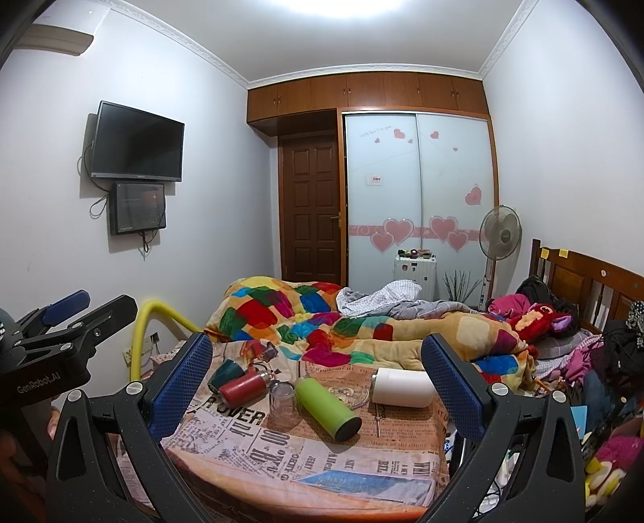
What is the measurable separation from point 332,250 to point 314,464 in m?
2.781

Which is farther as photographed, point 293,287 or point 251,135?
point 251,135

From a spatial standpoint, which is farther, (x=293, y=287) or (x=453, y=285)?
(x=453, y=285)

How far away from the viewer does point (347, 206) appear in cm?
233.9

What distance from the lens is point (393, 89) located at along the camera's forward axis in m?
1.903

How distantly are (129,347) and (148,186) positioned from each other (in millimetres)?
994

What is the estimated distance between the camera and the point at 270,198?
3140 mm

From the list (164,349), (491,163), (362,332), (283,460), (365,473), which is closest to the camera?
(365,473)

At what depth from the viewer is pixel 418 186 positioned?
6.906 feet

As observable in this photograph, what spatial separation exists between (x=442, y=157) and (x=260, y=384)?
2353 mm

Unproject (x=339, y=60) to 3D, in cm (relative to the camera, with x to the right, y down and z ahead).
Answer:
(24.2, -202.8, 182.5)

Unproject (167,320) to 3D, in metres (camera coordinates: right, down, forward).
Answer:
(-1.032, 0.379, 1.502)

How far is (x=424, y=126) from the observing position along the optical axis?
1.947 metres

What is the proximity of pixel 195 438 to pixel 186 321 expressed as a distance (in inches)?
52.96

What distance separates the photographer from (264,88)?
7.310 ft

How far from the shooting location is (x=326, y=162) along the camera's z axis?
113.11 inches

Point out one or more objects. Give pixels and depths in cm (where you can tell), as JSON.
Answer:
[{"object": "red bottle", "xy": [242, 388], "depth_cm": 51.0}, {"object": "dark green cup", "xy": [226, 372], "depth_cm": 54.7}, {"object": "green bottle", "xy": [328, 406], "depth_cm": 43.7}, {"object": "clear glass", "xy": [281, 404]}, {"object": "red plush toy", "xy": [539, 318]}, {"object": "white cup", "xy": [403, 387], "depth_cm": 45.5}]

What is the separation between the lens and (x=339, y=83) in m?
2.026
